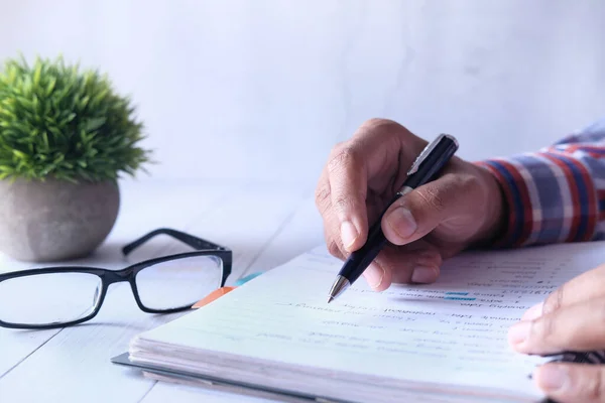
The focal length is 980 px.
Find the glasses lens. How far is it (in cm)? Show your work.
Position in the image: (178, 281)
Edge pixels: (138, 292), (222, 269)
Size in pixels = √((222 − 138)² + (292 − 269)²) = 87 px
True size ≈ 5.6 cm
Distance from the camera = focal length × true size / size in pixels = 980 × 5.6 / 87 = 63.1 cm
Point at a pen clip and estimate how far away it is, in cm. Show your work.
Position in the image: (424, 154)
Edge pixels: (407, 175), (442, 134)
Size in pixels = √((442 − 407)² + (175 − 134)²) = 54 px
True size ≈ 3.3 cm
Distance from the camera = focal length × true size / size in pixels = 980 × 3.3 / 54 = 59.9 cm
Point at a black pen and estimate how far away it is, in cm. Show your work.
Position in the image: (376, 235)
Edge pixels: (328, 301), (449, 136)
Size in pixels = √((449 − 328)² + (301 − 136)²) = 205 px
True size ≈ 12.5 cm
Distance from the camera = focal length × true size / size in pixels = 980 × 12.5 / 205 = 59.8 cm
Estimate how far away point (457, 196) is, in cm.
59.2
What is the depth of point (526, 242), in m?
0.656
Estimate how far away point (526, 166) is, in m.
0.680
